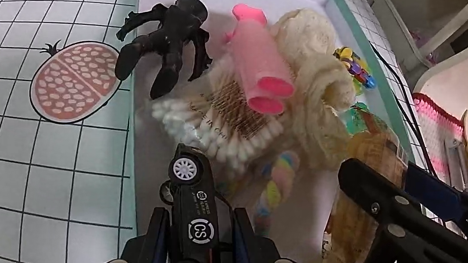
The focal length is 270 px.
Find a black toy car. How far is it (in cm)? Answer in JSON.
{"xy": [201, 260], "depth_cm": 9.2}
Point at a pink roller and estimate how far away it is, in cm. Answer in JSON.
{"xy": [262, 70], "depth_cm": 12.2}
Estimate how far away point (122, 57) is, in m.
0.131
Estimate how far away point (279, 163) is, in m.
0.124
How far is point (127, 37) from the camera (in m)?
0.188
